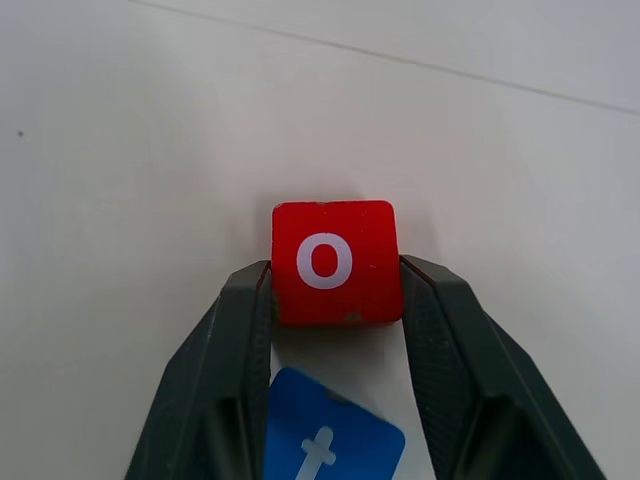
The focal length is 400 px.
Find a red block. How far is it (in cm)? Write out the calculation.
Location: (334, 254)
Edge pixels: (272, 266), (398, 262)
Size in the image = sqrt((398 - 272)^2 + (266 - 262)^2) = 126 px
Real size: about 3.0 cm
Distance from the camera = focal length * real size / size in the image = 400 * 3.0 / 126 = 9.5 cm
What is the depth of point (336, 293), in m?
0.093
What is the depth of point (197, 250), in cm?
11.0
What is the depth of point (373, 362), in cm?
10.4
